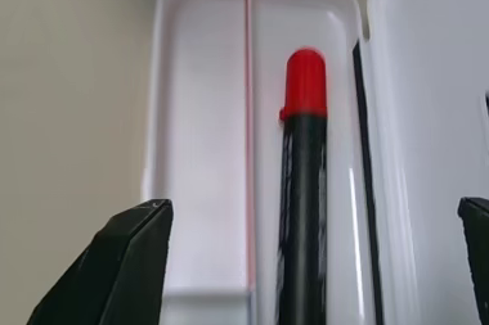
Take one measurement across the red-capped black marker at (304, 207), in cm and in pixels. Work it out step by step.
Real size ≈ 1.6 cm
Endpoints: (280, 207), (325, 208)
Size in pixels = √((325 - 280)² + (208 - 207)²) = 45 px
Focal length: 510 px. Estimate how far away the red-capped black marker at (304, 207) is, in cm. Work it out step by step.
Depth = focal length · real size / size in pixels = 510 · 1.6 / 45 = 18.1 cm
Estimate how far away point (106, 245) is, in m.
0.093
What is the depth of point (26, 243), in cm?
17.5
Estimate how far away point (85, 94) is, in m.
0.195
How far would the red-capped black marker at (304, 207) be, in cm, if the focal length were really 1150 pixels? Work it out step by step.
Depth = focal length · real size / size in pixels = 1150 · 1.6 / 45 = 40.9 cm
